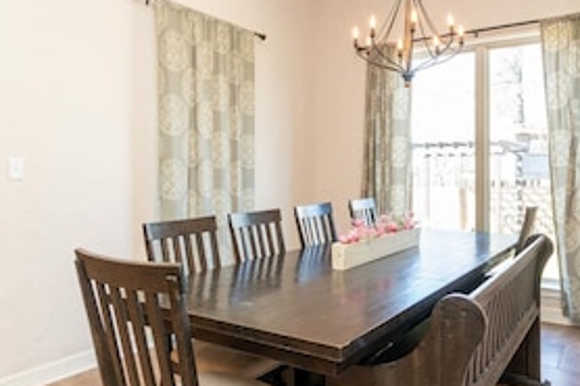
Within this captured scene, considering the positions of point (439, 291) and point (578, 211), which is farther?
point (578, 211)

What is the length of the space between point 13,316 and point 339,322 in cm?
196

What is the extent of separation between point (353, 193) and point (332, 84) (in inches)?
40.7

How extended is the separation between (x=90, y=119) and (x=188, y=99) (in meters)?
0.70

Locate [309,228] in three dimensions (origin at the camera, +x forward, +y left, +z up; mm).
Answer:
(2978, -123, -199)

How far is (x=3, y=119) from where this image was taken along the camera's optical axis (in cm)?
258

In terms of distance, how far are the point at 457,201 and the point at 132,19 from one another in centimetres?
283

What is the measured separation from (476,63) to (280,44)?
1665 millimetres

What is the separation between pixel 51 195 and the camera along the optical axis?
9.24 ft

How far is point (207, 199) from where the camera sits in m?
3.59

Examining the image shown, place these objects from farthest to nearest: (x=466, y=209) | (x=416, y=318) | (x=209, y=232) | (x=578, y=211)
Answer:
(x=466, y=209), (x=578, y=211), (x=209, y=232), (x=416, y=318)

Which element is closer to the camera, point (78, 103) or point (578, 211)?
point (78, 103)

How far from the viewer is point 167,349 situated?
4.31ft

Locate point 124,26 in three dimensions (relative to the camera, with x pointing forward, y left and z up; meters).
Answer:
(3.12, 1.02, 1.04)

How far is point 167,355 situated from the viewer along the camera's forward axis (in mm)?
1312

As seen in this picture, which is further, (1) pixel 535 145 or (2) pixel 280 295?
(1) pixel 535 145

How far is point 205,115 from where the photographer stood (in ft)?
11.6

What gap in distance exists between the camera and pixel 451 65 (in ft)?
13.6

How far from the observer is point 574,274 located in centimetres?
353

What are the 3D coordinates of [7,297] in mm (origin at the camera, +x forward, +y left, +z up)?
(2651, 1426, -520)

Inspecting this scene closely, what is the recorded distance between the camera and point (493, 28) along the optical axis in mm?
3822

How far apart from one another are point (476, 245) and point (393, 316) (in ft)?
4.59

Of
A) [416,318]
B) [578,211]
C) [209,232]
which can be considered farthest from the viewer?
[578,211]
